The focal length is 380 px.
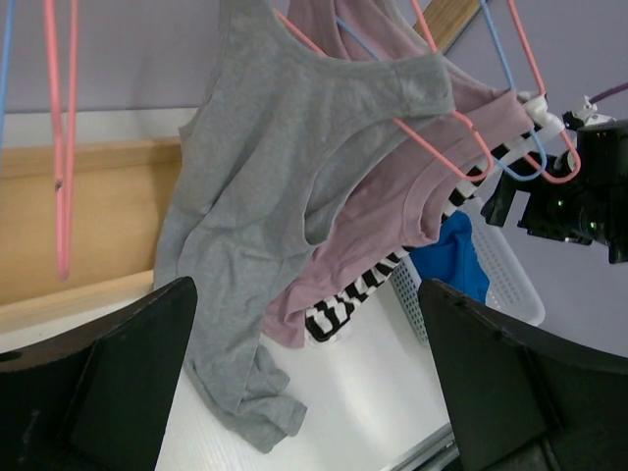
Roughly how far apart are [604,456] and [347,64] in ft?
1.152

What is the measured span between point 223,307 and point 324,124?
0.950 ft

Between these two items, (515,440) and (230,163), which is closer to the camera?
(515,440)

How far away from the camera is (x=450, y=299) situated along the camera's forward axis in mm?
120

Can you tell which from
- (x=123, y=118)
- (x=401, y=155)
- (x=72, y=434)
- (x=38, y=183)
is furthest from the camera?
(x=123, y=118)

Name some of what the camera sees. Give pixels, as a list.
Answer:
- pink hanger [442, 147]

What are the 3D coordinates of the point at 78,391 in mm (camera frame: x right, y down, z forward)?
(-46, 30, 74)

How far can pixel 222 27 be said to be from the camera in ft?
1.317

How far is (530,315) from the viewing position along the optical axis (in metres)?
0.703

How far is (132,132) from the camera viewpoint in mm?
662

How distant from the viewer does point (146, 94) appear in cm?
67.2

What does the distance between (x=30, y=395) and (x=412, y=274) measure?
0.600m

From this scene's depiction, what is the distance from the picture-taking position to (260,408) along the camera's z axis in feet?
1.644

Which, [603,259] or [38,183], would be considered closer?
[38,183]

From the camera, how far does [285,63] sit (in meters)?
0.381

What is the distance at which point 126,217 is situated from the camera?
1.904ft

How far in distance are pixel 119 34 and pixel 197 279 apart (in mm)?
379

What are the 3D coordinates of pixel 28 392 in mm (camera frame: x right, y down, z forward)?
(-46, 25, 61)
